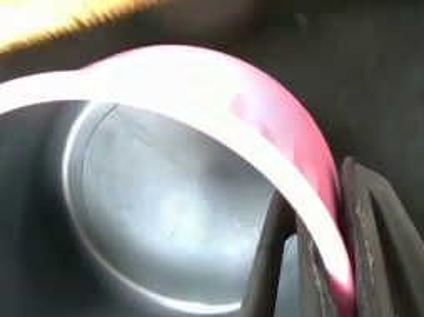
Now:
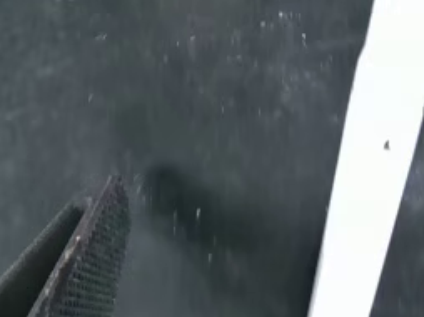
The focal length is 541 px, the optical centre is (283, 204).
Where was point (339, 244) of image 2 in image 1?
out of view
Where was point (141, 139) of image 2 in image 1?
hidden
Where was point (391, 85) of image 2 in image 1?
out of view
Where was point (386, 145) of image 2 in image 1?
out of view
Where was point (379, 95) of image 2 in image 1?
out of view
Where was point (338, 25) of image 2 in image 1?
out of view
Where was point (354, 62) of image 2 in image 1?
out of view
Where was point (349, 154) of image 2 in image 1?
out of view
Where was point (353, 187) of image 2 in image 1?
out of view
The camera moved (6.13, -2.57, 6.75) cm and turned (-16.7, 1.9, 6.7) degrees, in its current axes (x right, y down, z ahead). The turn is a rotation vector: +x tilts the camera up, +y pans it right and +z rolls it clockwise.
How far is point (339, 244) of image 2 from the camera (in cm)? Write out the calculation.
In image 1: out of view, so can't triangulate
Depth ≈ 13.7 cm
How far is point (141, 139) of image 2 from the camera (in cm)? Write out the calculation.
In image 1: hidden, so can't triangulate
Depth ≈ 13.7 cm
